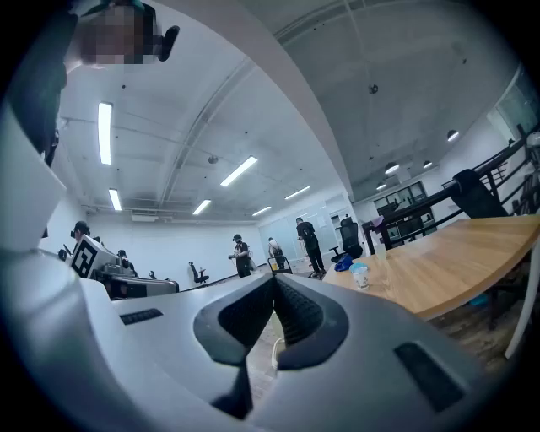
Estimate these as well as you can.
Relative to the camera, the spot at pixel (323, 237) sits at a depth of 226 inches.
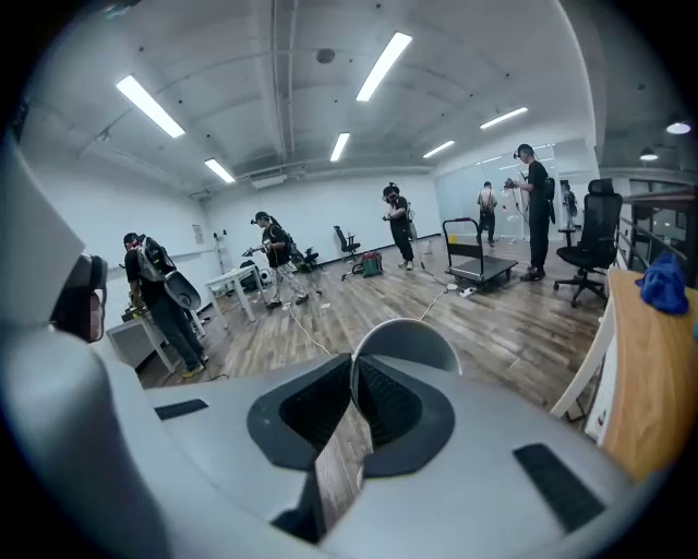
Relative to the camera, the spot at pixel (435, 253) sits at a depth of 150 inches.
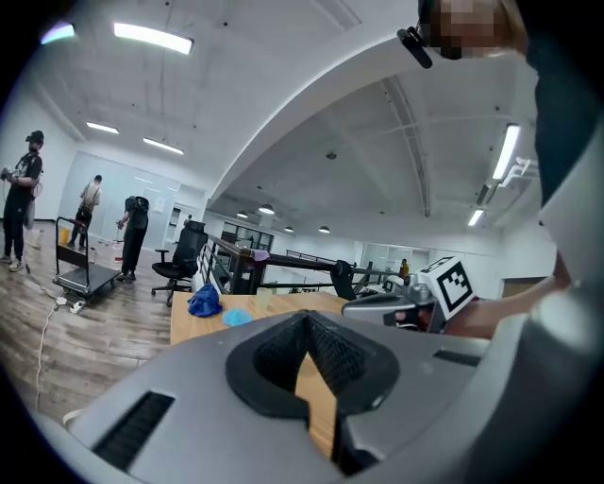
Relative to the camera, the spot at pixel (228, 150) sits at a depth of 144 inches.
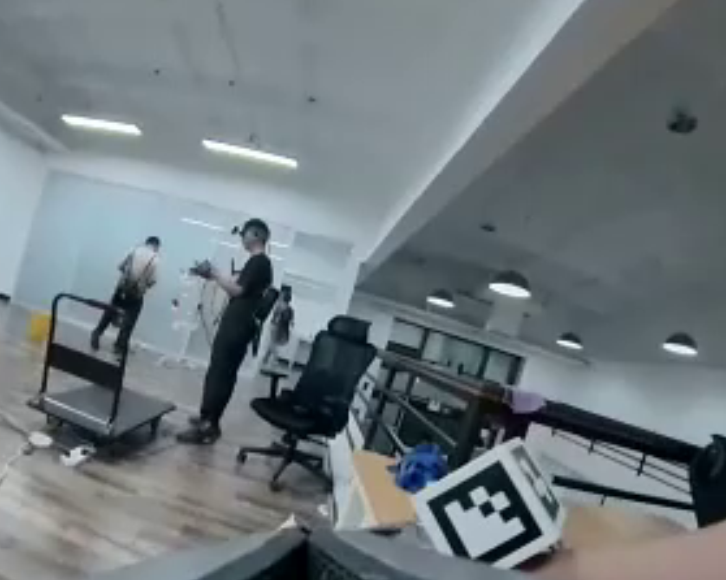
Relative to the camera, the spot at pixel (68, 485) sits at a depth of 53 inches.
